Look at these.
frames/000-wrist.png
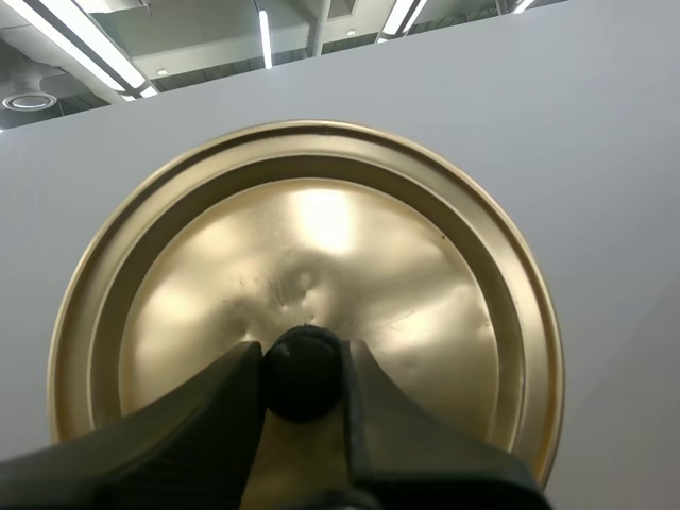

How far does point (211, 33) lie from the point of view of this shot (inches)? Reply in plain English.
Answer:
The depth is 114.2 inches.
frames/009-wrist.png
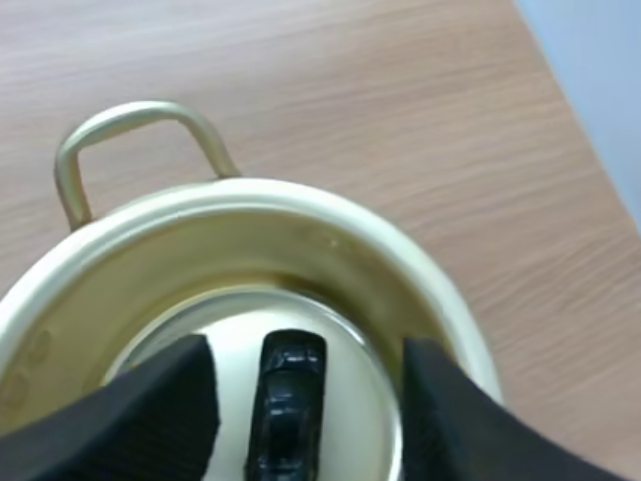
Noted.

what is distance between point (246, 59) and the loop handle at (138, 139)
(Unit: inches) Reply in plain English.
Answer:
My estimate is 2.7 inches.
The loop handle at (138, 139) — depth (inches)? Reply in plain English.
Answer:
About 11.3 inches.
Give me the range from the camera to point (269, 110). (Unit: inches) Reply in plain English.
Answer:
Maybe 11.6 inches.
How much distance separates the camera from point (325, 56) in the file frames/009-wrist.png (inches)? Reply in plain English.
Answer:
About 12.2 inches.
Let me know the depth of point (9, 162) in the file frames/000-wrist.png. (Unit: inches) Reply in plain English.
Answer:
13.9 inches or so.
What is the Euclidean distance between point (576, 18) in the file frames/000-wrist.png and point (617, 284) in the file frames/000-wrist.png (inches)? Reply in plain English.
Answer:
Best guess: 11.7 inches.
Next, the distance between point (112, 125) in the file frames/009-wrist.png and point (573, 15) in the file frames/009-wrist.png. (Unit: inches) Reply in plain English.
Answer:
Looks like 9.4 inches.
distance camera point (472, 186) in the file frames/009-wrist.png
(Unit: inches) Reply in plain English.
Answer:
11.3 inches from the camera.
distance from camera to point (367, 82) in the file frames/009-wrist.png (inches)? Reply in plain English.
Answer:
It's 12.0 inches away.
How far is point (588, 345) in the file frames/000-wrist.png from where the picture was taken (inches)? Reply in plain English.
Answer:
The depth is 18.7 inches.
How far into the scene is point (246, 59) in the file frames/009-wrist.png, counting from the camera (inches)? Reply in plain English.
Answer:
I'd estimate 12.0 inches.
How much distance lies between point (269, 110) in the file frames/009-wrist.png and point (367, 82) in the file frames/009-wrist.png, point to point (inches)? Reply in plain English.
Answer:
Just about 2.1 inches.
